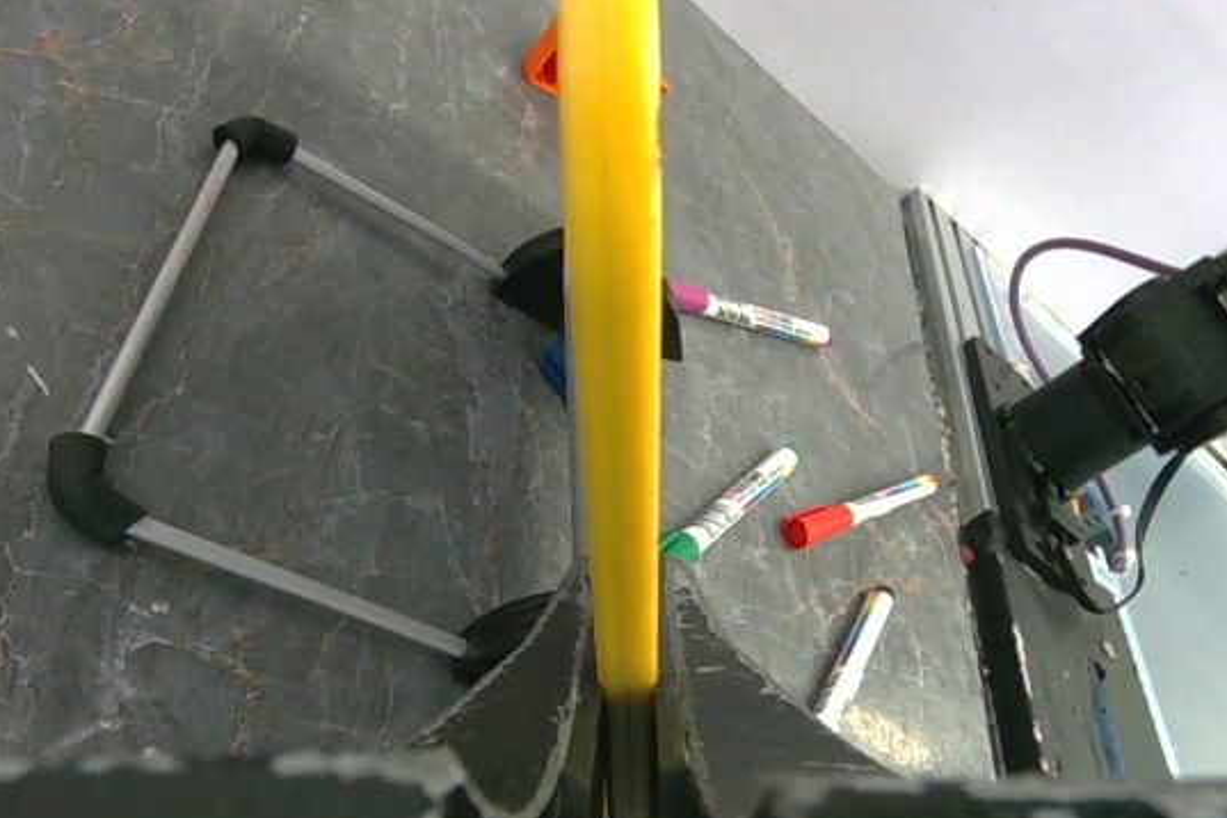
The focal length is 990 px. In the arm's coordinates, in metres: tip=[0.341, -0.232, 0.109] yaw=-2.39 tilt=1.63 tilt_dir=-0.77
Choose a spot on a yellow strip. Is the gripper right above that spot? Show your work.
Yellow strip: pixel (606, 131)
Going straight down, the gripper lands at: (349, 814)
Gap right in the image ≈ -0.053 m (measured in the arm's xy plane; from this camera angle, the point appears right of the landing spot)
Gap up in the image ≈ -0.032 m (measured in the arm's xy plane; from this camera angle, the point appears above the landing spot)
Image right, in the arm's axes = (cos(yaw), sin(yaw)) = (cos(-2.39), sin(-2.39)) = (-0.731, -0.683)
Image up, in the arm's axes = (-sin(yaw), cos(yaw)) = (0.683, -0.731)
Move = gap right × image right + gap up × image up = -0.053 × (-0.731, -0.683) + (-0.032) × (0.683, -0.731) = (0.017, 0.060) m
Target = tip + move = (0.341, -0.232) + (0.017, 0.060) = (0.358, -0.172) m
Distance to move = √(0.017² + 0.060²) = 0.062 m
Lined up (within 0.02 m)? 0.062 ≥ 0.02, so no
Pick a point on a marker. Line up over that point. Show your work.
Marker: pixel (688, 542)
Going straight down, the gripper lands at: (349, 814)
Gap right in the image ≈ 0.092 m
Gap up in the image ≈ 0.114 m
Image right, in the arm's axes = (cos(yaw), sin(yaw)) = (cos(-2.39), sin(-2.39)) = (-0.731, -0.683)
Image up, in the arm's axes = (-sin(yaw), cos(yaw)) = (0.683, -0.731)
Move = gap right × image right + gap up × image up = 0.092 × (-0.731, -0.683) + 0.114 × (0.683, -0.731) = (0.011, -0.146) m
Target = tip + move = (0.341, -0.232) + (0.011, -0.146) = (0.352, -0.378) m
Distance to move = √(0.011² + (-0.146)²) = 0.146 m
Lined up before moving (within 0.02 m)? 0.146 ≥ 0.02, so no
